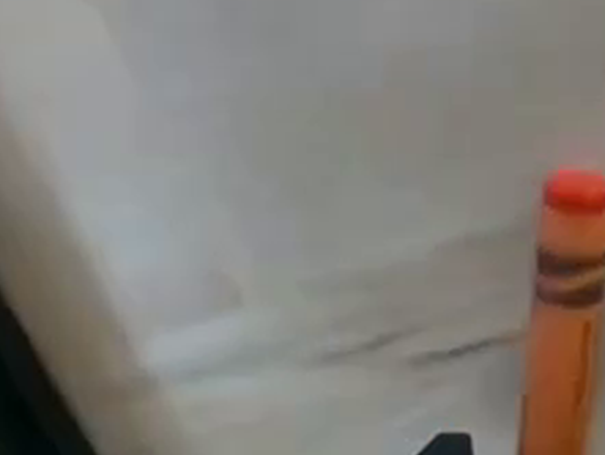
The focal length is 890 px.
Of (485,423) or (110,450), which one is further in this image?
(110,450)

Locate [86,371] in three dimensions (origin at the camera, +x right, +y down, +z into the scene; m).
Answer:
(-0.031, 0.021, 0.137)

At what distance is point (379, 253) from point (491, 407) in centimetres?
2.6

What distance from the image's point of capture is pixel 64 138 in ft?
0.41

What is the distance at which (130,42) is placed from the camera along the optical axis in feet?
0.38

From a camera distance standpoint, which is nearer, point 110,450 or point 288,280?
point 288,280

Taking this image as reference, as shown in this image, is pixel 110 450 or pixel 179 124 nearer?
pixel 179 124

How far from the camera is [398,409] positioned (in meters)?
0.12

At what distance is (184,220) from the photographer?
12.2 cm

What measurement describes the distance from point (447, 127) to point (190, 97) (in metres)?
0.03

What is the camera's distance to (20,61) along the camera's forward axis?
0.12 meters

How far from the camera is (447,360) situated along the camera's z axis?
116 mm

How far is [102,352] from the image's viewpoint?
0.13 meters

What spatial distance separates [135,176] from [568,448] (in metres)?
0.07

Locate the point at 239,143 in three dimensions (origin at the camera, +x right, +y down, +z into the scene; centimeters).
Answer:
(-0.7, -1.0, 11.6)

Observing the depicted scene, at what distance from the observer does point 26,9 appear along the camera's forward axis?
120mm
